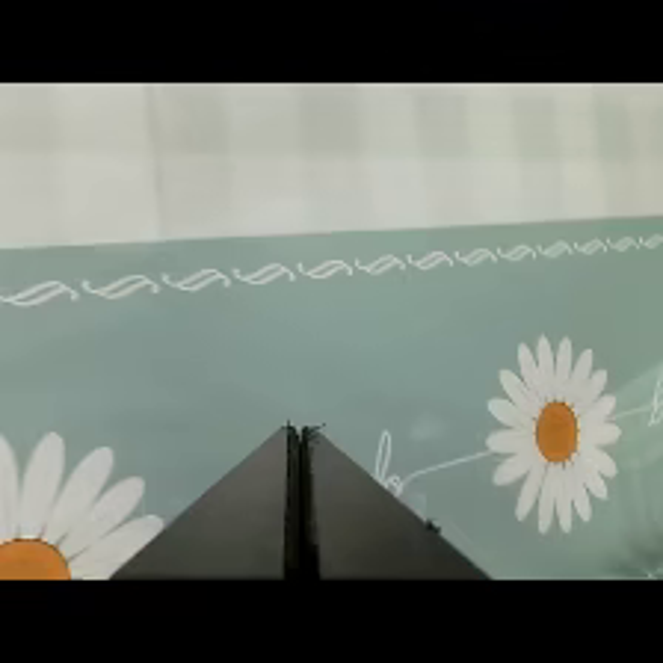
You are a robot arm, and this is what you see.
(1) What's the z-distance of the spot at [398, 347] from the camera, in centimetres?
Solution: About 37.4 cm.
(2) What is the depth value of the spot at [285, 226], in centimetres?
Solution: About 34.4 cm.
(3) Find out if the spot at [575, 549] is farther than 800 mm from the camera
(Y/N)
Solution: N.
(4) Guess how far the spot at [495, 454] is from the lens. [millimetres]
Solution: About 407 mm.
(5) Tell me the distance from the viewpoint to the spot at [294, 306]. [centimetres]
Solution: About 34.3 cm.
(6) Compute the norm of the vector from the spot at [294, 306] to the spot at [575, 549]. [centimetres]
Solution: About 24.3 cm.
